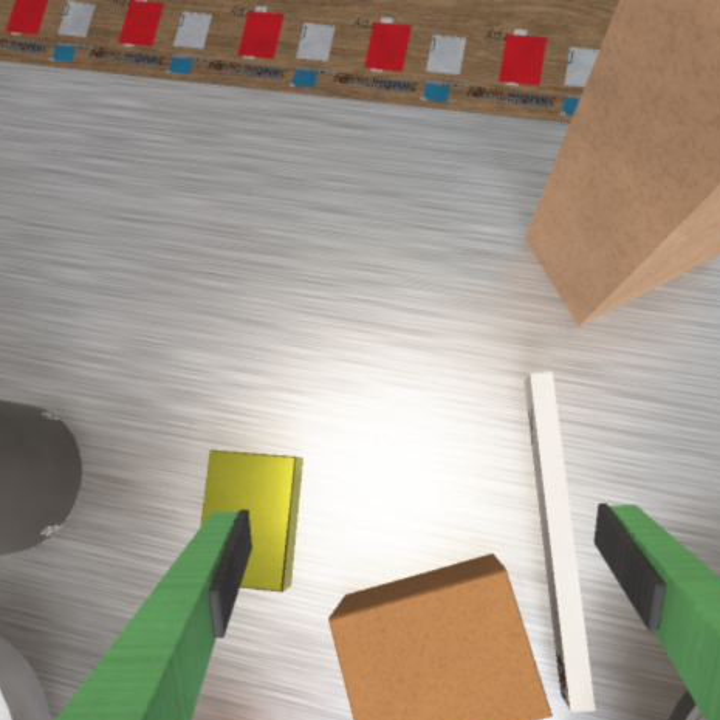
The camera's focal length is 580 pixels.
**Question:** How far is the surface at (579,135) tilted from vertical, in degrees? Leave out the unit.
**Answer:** 0

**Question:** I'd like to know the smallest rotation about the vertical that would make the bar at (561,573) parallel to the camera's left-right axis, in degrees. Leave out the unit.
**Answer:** 86

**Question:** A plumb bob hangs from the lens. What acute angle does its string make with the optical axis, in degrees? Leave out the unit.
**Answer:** 13

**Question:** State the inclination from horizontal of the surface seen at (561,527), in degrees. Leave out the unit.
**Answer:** 0

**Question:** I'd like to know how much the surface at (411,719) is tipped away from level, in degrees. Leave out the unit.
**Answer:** 0

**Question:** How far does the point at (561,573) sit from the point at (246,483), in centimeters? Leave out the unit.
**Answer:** 13

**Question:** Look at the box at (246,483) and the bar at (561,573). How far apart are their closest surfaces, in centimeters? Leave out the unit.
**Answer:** 10

